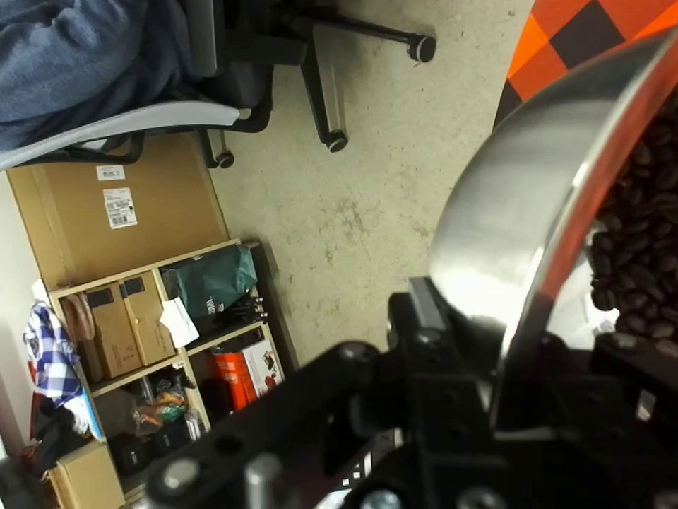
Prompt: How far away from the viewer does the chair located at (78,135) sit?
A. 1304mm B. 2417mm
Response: A

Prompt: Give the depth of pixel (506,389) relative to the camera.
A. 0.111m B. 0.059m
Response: A

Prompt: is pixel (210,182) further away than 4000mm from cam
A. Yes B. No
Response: B

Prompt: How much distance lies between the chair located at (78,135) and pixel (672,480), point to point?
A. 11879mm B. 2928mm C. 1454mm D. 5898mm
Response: C

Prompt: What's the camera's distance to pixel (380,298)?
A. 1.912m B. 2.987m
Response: A

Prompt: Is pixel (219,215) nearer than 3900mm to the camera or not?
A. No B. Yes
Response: B

